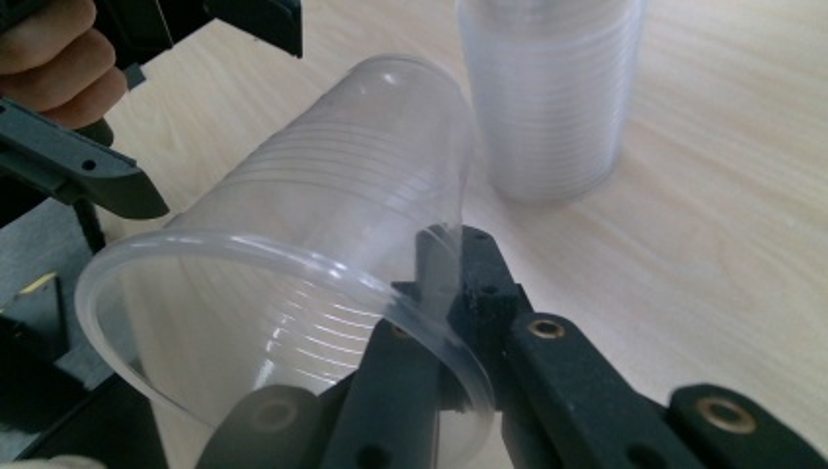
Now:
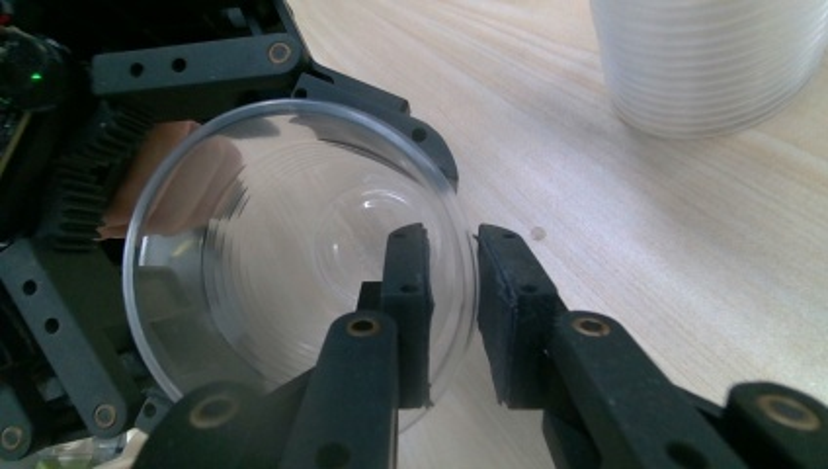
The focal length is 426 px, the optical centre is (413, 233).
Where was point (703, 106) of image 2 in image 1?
[546, 181]
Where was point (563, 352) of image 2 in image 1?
on the gripper
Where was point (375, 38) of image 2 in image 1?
[300, 95]
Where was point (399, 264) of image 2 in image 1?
moved
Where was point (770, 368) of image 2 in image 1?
hidden
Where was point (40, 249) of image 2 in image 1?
moved
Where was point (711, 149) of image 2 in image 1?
[552, 213]
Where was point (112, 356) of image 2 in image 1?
moved
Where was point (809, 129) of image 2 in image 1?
[610, 206]
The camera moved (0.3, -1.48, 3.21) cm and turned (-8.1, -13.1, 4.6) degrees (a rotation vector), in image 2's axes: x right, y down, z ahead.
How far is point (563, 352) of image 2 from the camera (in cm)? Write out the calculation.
Same point in image 1: it moves with the camera, so can't triangulate
Estimated depth ≈ 6.7 cm
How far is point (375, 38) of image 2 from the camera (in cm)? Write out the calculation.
Same point in image 1: (300, 95)
Lens distortion: small
Without the rotation = (300, 95) rotated by (8.1, 13.1, -4.6) degrees = (383, 37)
Parallax in x = 383 - 375 = 8 px, too small to triangulate
Estimated depth ≈ 29.6 cm
